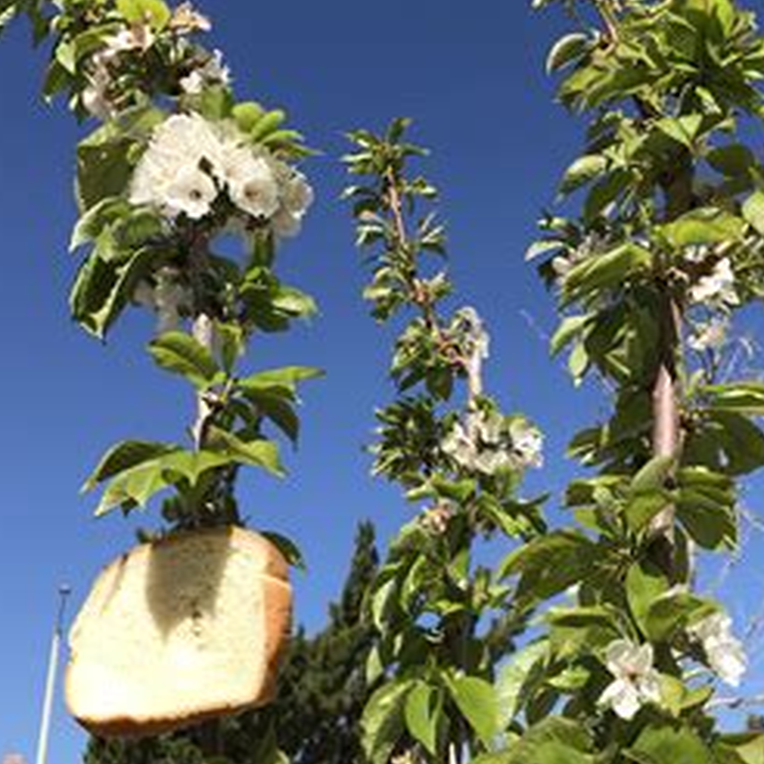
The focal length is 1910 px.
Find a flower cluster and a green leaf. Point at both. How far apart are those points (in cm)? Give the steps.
Flower cluster: at (218, 178), depth ~ 99.2 cm
Green leaf: at (681, 762), depth ~ 86.7 cm
Gap across the image ~ 35.3 cm
Depth gap = 99.2 - 86.7 = 12.5 cm
Straight-line distance = sqrt(gap across the image**2 + depth gap**2) = sqrt(35.3**2 + 12.5**2) = 37.4 cm
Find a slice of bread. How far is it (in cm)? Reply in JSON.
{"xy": [178, 635], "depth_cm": 89.3}
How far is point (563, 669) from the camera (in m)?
0.959
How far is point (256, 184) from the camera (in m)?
0.993
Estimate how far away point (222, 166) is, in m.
0.987
